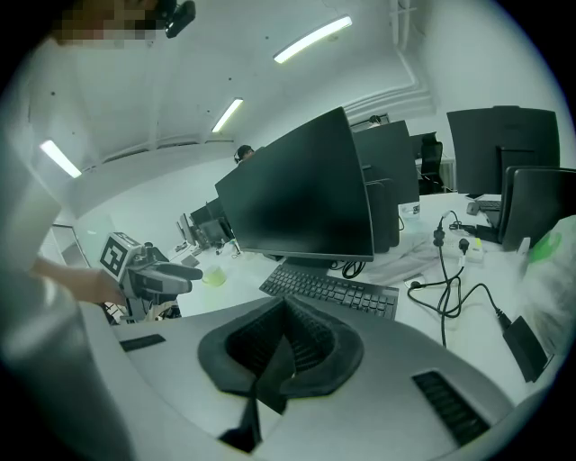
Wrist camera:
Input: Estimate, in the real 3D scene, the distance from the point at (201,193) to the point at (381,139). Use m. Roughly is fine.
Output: Approx. 4.1 m
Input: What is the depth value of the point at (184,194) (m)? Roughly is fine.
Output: Approx. 3.1 m
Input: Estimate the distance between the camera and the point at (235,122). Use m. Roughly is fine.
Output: Approx. 3.5 m
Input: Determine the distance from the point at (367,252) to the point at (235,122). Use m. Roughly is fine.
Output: Approx. 5.0 m
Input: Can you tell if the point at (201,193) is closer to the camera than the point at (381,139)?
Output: No
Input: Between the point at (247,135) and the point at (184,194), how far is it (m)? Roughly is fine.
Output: Approx. 2.7 m
